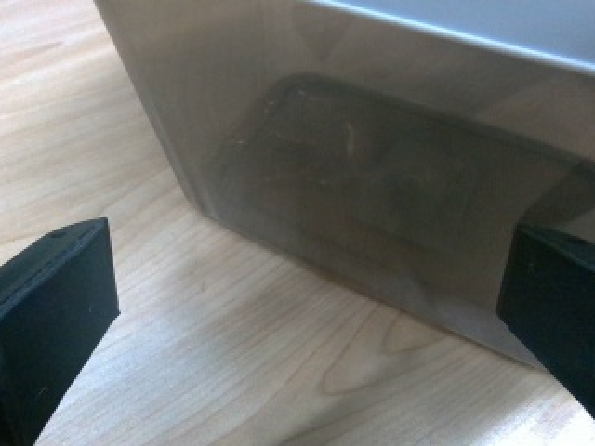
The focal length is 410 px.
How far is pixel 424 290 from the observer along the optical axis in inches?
5.40

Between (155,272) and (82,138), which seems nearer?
(155,272)

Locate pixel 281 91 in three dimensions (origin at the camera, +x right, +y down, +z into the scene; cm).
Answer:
(-0.4, -3.2, 9.7)

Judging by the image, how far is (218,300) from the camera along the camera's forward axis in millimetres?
164

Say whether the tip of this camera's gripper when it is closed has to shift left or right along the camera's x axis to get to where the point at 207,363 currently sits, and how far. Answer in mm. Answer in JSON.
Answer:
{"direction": "left", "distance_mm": 36}

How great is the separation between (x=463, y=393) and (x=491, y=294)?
0.178 ft

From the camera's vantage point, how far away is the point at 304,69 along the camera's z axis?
90 mm

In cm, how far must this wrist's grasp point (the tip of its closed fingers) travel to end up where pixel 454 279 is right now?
4.5

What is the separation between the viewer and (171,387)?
147 millimetres

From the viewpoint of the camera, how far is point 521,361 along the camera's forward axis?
15.1 cm

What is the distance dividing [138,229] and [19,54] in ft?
0.589

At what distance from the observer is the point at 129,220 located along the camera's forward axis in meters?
0.183

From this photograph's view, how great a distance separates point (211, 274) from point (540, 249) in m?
0.123

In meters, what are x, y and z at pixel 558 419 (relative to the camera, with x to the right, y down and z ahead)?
(0.089, 0.067, 0.143)

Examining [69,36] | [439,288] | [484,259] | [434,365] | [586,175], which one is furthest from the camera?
[69,36]

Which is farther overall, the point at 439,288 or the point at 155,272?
the point at 155,272

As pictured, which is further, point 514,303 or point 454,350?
point 454,350

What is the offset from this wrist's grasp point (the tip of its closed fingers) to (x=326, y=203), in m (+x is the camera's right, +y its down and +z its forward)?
(0.007, -0.014, 0.013)

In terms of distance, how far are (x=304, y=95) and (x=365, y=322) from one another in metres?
0.097

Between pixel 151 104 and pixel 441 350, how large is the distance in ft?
0.456

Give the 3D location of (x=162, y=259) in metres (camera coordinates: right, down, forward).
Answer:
(-0.059, 0.016, 0.173)

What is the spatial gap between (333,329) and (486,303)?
57mm

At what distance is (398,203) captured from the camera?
0.106m

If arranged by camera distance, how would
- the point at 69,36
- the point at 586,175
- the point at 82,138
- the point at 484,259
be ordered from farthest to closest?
1. the point at 69,36
2. the point at 82,138
3. the point at 484,259
4. the point at 586,175

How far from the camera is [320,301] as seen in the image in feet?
0.537

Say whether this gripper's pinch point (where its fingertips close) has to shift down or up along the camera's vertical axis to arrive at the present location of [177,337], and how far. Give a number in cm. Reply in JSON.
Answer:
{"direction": "down", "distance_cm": 3.8}

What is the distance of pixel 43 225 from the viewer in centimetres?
18.0
